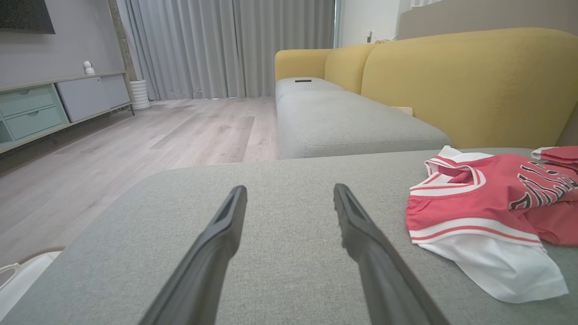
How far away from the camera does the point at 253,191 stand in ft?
1.23

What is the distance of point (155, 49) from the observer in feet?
10.94

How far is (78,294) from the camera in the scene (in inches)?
8.80

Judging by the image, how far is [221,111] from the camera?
2.79 metres

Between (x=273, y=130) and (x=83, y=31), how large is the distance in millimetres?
2480

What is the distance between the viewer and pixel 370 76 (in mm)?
1507

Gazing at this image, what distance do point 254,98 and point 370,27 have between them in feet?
6.58

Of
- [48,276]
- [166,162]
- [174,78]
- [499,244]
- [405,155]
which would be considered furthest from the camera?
[174,78]

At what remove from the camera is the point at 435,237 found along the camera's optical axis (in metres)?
0.25

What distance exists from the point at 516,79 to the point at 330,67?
2.09 m

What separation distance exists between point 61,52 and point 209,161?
2.18 meters

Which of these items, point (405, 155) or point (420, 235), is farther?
point (405, 155)

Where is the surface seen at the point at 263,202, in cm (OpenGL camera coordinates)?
(-3.9, -4.7, -34.3)

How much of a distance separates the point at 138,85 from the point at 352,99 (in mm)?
2938

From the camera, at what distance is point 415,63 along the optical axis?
3.327 feet

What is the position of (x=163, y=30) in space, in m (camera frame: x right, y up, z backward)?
(-1.896, 2.136, -3.227)

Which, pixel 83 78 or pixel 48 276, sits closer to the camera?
pixel 48 276

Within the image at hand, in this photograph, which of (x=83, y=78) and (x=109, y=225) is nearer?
(x=109, y=225)

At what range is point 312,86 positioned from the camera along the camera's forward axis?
5.793 ft

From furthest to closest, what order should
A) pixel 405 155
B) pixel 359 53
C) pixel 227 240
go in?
pixel 359 53
pixel 405 155
pixel 227 240

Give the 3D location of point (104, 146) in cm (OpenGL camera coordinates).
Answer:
(-147.1, 20.0, -170.6)

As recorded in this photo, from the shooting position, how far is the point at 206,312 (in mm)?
60

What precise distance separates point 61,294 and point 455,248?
0.43m
